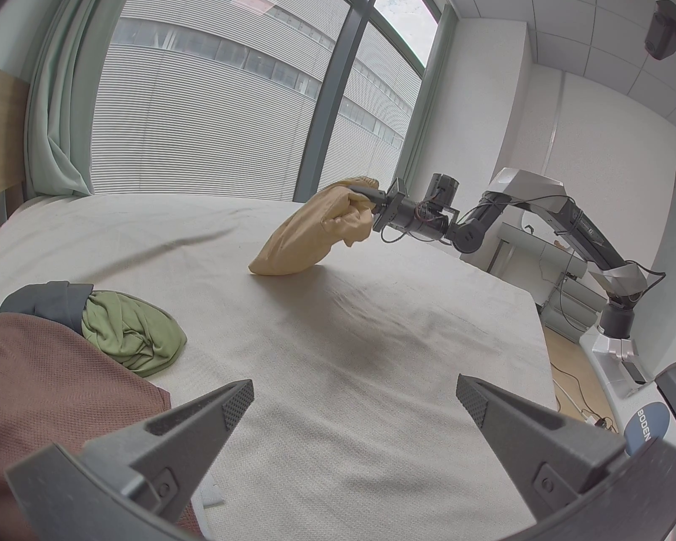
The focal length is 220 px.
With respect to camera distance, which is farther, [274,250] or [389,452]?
[274,250]

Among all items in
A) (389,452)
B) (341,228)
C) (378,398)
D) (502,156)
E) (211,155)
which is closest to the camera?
(389,452)

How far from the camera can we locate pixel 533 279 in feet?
6.26

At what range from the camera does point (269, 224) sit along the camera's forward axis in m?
0.74

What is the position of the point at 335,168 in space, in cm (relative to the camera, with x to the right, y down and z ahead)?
(-2.2, -77.2, 156.5)

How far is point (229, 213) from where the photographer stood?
752mm

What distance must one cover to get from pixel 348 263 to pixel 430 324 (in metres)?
0.28

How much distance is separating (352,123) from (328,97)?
0.30 m

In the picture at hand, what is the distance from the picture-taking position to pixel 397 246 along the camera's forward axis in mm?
935

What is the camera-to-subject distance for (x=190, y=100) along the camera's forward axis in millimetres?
765

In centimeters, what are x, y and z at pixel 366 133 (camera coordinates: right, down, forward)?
(22.2, -111.6, 159.8)

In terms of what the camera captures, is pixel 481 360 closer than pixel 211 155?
Yes

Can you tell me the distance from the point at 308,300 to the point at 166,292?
23.8 cm

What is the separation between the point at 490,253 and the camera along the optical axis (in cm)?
209.9

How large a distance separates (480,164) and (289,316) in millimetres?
2116

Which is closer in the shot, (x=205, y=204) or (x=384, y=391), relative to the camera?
(x=384, y=391)

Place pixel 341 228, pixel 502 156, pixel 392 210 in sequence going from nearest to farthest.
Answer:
1. pixel 341 228
2. pixel 392 210
3. pixel 502 156

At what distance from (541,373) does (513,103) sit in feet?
7.53

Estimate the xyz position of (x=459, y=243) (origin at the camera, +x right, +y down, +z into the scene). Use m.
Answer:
(0.232, -0.053, 0.379)

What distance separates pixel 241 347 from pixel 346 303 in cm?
21.6

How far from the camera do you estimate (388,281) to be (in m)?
0.56

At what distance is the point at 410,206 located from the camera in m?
0.39

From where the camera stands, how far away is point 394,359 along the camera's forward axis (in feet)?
1.01
